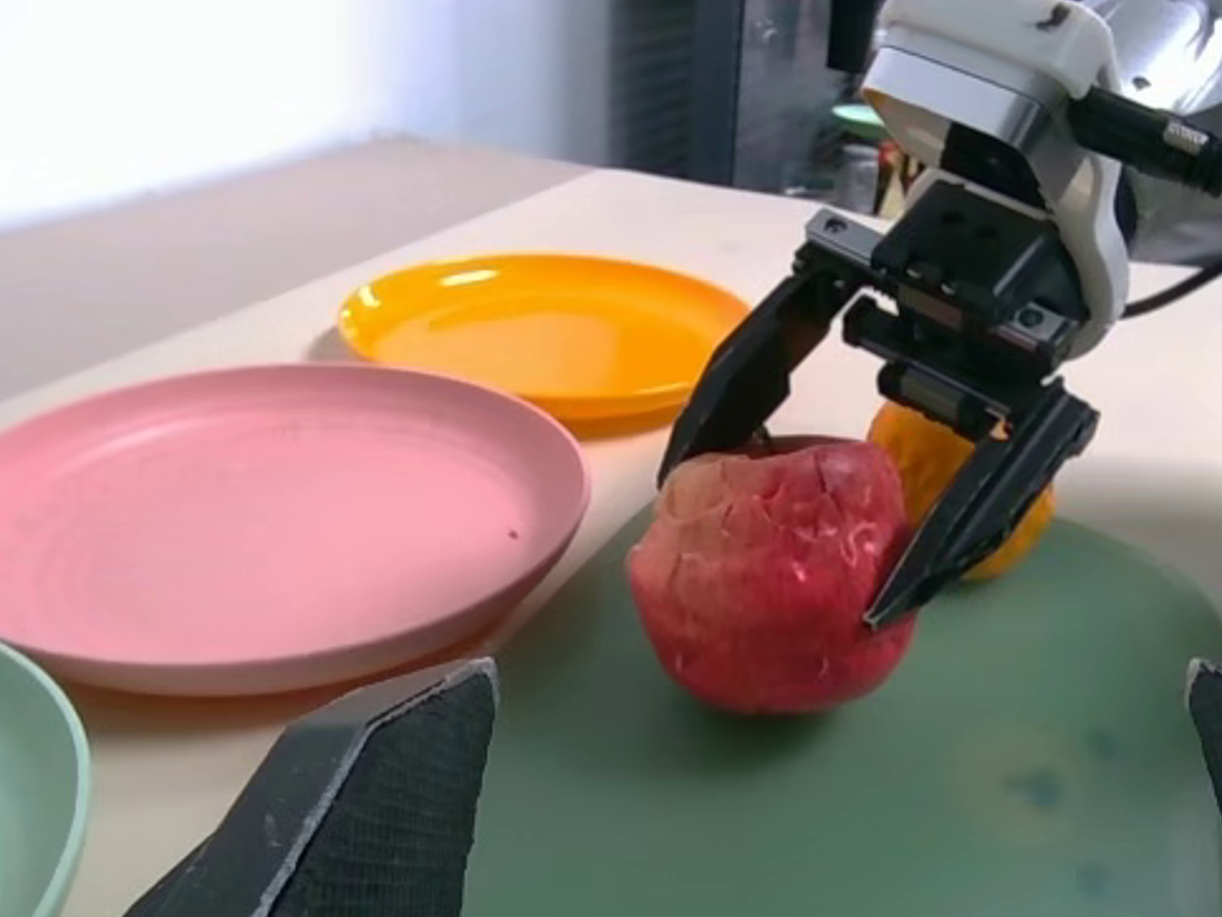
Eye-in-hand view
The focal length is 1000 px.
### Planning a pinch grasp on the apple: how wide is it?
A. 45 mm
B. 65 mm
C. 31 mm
B

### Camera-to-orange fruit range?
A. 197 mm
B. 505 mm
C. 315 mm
C

